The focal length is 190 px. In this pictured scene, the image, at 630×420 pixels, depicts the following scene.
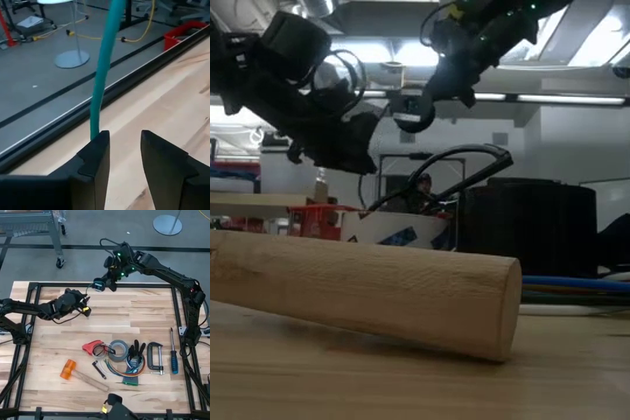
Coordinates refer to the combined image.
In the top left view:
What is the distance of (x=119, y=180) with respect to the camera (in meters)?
0.24

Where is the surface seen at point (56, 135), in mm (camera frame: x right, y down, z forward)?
(-76, 47, 292)

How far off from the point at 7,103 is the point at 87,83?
74.0 centimetres

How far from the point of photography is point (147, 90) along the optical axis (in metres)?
0.37

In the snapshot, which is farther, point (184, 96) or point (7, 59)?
point (7, 59)

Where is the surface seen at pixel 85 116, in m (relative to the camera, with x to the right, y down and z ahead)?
(-0.032, 0.019, 0.318)

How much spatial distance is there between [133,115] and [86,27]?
115.13 inches

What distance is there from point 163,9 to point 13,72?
2.67 metres

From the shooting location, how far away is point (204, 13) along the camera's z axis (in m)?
2.60

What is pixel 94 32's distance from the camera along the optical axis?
2.77m

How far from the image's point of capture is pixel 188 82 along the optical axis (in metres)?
0.38

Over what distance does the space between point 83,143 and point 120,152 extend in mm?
56

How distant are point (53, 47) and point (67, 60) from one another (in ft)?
1.58

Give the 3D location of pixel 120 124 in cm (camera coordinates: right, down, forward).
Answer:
(2.5, 3.1, 30.7)

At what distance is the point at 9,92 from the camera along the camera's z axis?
176.8cm

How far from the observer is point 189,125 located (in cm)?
29.6

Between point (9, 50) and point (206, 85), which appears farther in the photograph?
point (9, 50)

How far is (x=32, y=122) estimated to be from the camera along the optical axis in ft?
4.76

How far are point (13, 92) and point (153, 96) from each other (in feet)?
5.64

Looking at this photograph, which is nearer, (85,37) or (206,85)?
(206,85)

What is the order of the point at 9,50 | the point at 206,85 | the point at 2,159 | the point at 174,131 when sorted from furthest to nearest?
the point at 9,50, the point at 206,85, the point at 174,131, the point at 2,159

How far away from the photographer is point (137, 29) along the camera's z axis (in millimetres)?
2756

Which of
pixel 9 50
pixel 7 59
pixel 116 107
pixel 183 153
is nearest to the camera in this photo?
pixel 183 153
